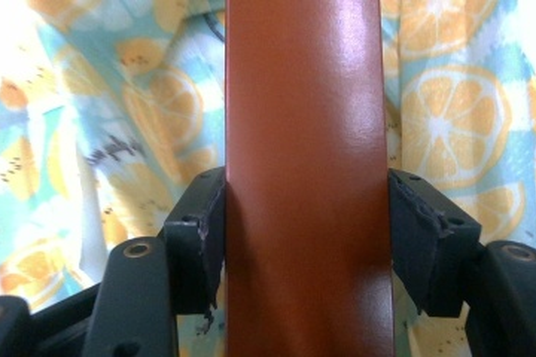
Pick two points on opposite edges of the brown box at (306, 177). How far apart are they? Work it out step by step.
Actual span ≈ 4.4 cm
Edges: (227, 179), (385, 177)
Apparent span = √((385 - 227)² + (179 - 177)²) = 158 px
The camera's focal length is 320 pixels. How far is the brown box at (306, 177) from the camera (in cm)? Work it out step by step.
Distance = focal length × actual span / apparent span = 320 × 4.4 / 158 = 8.9 cm
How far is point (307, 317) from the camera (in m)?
0.087
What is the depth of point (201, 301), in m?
0.072
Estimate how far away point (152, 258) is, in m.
0.064
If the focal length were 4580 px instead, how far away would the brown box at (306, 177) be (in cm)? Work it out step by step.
Distance = focal length × actual span / apparent span = 4580 × 4.4 / 158 = 127.5 cm
